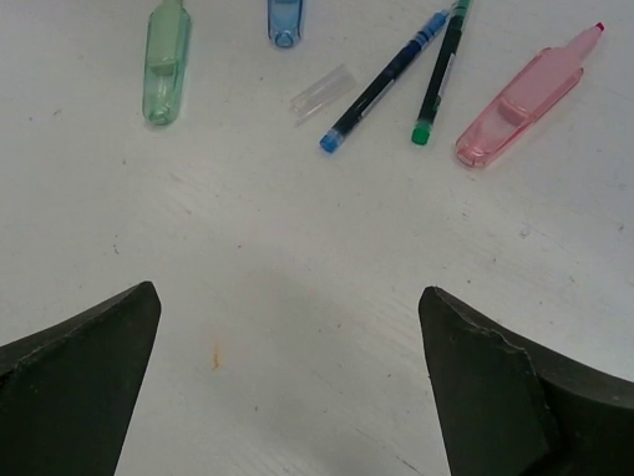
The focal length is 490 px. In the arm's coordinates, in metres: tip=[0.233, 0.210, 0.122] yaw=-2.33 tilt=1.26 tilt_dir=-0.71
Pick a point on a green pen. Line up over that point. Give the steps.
Green pen: at (430, 105)
Spot straight below the gripper: (327, 352)
Offset right in the image ≈ 0.060 m
Offset up in the image ≈ 0.134 m
Image right, in the arm's axes = (cos(yaw), sin(yaw)) = (cos(-2.33), sin(-2.33)) = (-0.688, -0.725)
Image up, in the arm's axes = (-sin(yaw), cos(yaw)) = (0.725, -0.688)
Move = offset right × image right + offset up × image up = 0.060 × (-0.688, -0.725) + 0.134 × (0.725, -0.688) = (0.056, -0.136) m
Target = tip + move = (0.233, 0.210) + (0.056, -0.136) = (0.289, 0.074) m
Length of the move = √(0.056² + (-0.136)²) = 0.147 m
Lined up before moving (within 0.02 m)? 0.147 ≥ 0.02, so no
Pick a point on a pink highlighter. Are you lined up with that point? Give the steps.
Pink highlighter: at (554, 71)
Spot straight below the gripper: (327, 352)
Offset right in the image ≈ 0.128 m
Offset up in the image ≈ 0.147 m
Image right, in the arm's axes = (cos(yaw), sin(yaw)) = (cos(-2.33), sin(-2.33)) = (-0.688, -0.725)
Image up, in the arm's axes = (-sin(yaw), cos(yaw)) = (0.725, -0.688)
Move = offset right × image right + offset up × image up = 0.128 × (-0.688, -0.725) + 0.147 × (0.725, -0.688) = (0.019, -0.194) m
Target = tip + move = (0.233, 0.210) + (0.019, -0.194) = (0.252, 0.016) m
Length of the move = √(0.019² + (-0.194)²) = 0.195 m
Lined up (within 0.02 m)? 0.195 ≥ 0.02, so no
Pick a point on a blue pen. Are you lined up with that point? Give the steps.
Blue pen: at (336, 136)
Spot straight below the gripper: (327, 352)
Offset right in the image ≈ 0.007 m
Offset up in the image ≈ 0.120 m
Image right, in the arm's axes = (cos(yaw), sin(yaw)) = (cos(-2.33), sin(-2.33)) = (-0.688, -0.725)
Image up, in the arm's axes = (-sin(yaw), cos(yaw)) = (0.725, -0.688)
Move = offset right × image right + offset up × image up = 0.007 × (-0.688, -0.725) + 0.120 × (0.725, -0.688) = (0.082, -0.088) m
Target = tip + move = (0.233, 0.210) + (0.082, -0.088) = (0.315, 0.122) m
Length of the move = √(0.082² + (-0.088)²) = 0.120 m
Lined up (within 0.02 m)? 0.120 ≥ 0.02, so no
